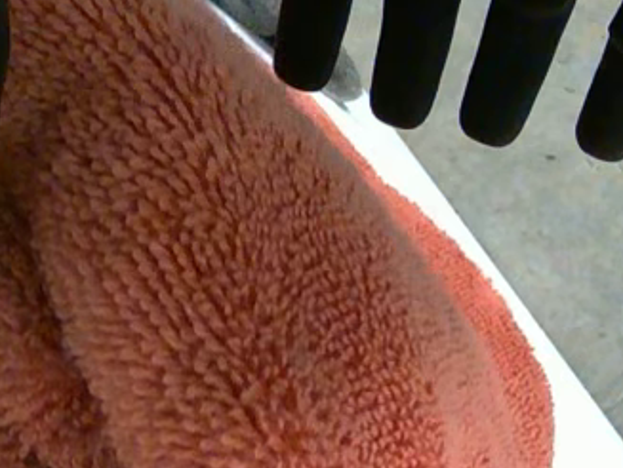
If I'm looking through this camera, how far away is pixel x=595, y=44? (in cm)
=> 70.2
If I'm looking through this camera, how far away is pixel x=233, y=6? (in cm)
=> 49.3
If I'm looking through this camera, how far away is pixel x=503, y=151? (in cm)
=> 72.6
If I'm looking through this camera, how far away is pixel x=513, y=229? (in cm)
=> 70.0
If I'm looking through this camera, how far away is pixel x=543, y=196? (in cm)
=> 69.1
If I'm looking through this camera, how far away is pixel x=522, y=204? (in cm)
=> 70.0
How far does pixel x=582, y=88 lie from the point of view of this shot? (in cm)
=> 69.7
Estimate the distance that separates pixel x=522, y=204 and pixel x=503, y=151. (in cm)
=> 5.9
